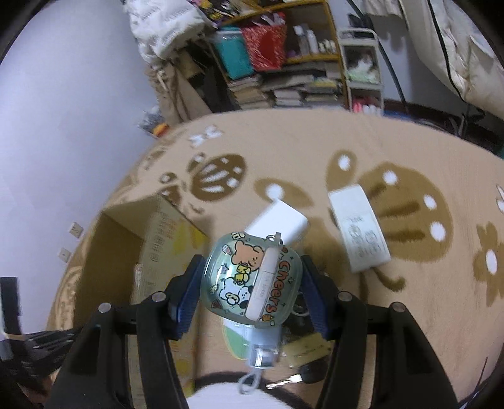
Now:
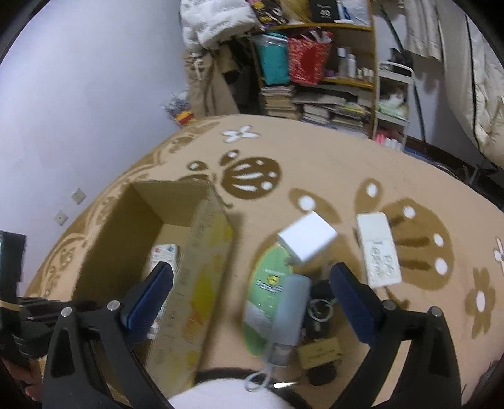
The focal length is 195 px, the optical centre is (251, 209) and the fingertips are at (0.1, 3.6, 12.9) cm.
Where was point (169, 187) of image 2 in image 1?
[131, 207]
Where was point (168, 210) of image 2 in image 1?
[141, 228]
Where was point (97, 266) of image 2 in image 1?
[88, 294]
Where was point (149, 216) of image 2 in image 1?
[127, 237]
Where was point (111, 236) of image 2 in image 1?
[96, 264]
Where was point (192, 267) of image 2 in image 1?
[157, 280]
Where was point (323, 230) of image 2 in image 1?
[291, 218]
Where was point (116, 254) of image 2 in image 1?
[104, 280]
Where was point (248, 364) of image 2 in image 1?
[238, 367]
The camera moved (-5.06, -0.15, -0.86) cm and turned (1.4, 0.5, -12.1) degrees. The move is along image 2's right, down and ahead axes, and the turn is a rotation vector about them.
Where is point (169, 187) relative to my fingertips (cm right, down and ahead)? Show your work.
In image 1: (131, 207)
Lens distortion: too large to triangulate
Depth by eye ≈ 22.9 cm
Right of the camera ≈ -10.3 cm
Down from the camera ≈ -2.8 cm
Offset = (right, down, depth) − fingertips = (-10.3, -2.8, 22.9) − (0.1, 3.6, 12.9) = (-10.4, -6.4, 10.0) cm
Between the fingers? no
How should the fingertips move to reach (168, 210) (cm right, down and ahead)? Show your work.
In image 1: (141, 228)
Lens distortion: too large to triangulate
Depth by eye ≈ 27.7 cm
Right of the camera ≈ -12.5 cm
Down from the camera ≈ 0.2 cm
Offset = (right, down, depth) − fingertips = (-12.5, 0.2, 27.7) − (0.1, 3.6, 12.9) = (-12.6, -3.4, 14.8) cm
Between the fingers? no
